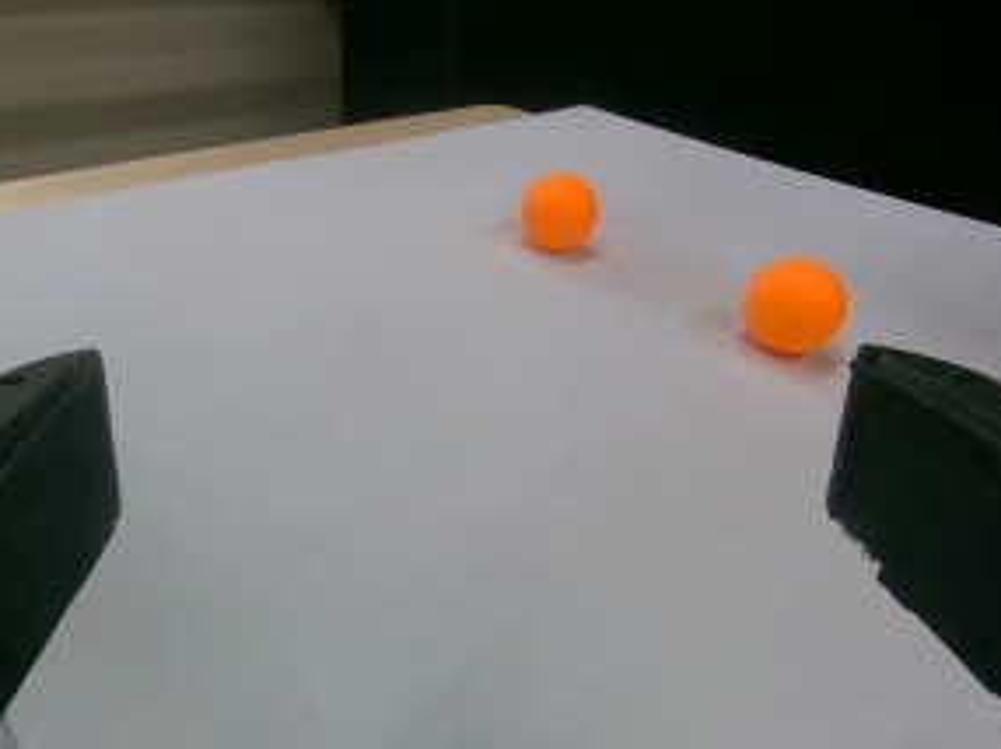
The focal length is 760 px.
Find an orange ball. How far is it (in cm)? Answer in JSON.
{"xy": [796, 302], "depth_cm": 30.5}
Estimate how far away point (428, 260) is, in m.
0.378
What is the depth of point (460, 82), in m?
1.388
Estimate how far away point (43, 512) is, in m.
0.074
